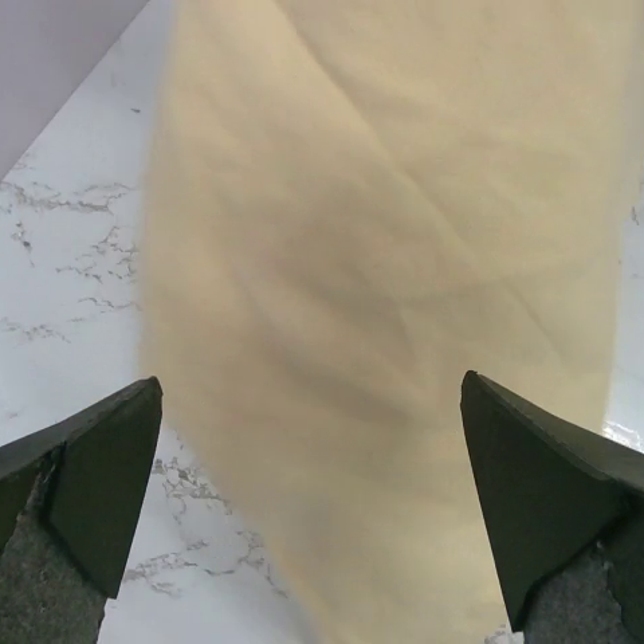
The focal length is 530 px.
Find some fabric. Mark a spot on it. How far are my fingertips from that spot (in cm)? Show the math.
Where the fingertips would meet: pixel (309, 389), depth ≈ 14.9 cm
Fabric: pixel (395, 184), depth ≈ 31.1 cm
Ahead = object depth - fingertip depth = 31.1 - 14.9 = 16.2 cm
Right of the fingertips ≈ 4.9 cm
Down from the fingertips ≈ -10.1 cm
Straight-line distance = sqrt(ahead^2 + right^2 + down^2) = sqrt(16.2^2 + 4.9^2 + (-10.1)^2) = 19.7 cm
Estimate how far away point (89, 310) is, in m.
0.35
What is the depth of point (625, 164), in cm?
30.2
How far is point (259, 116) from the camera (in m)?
0.34
